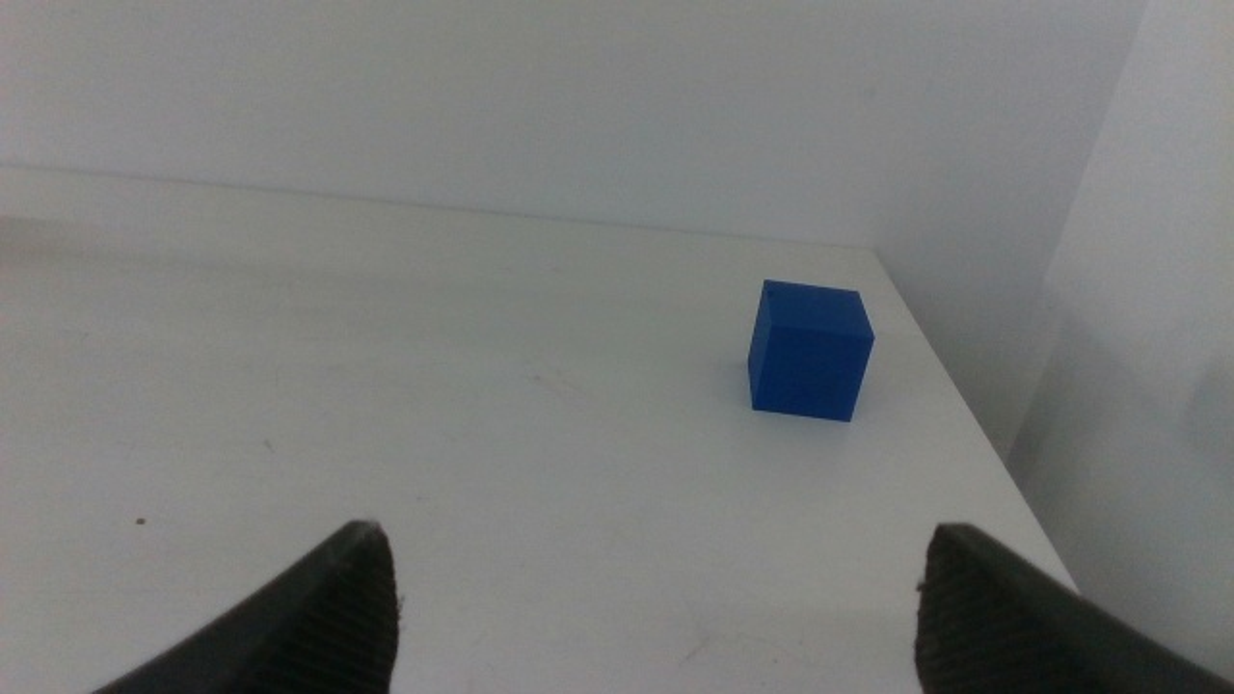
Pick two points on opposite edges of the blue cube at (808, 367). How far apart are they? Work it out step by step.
True span: about 6.9 cm
Endpoints: (802, 415), (819, 287)
Span in pixels = sqrt((819 - 802)^2 + (415 - 287)^2) = 129 px
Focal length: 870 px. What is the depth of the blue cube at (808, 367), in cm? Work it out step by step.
Depth = focal length * true span / span in pixels = 870 * 6.9 / 129 = 46.5 cm
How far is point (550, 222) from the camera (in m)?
0.642
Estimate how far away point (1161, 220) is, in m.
0.558
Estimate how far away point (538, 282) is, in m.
0.554
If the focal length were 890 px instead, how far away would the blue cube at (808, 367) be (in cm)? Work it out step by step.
Depth = focal length * true span / span in pixels = 890 * 6.9 / 129 = 47.6 cm
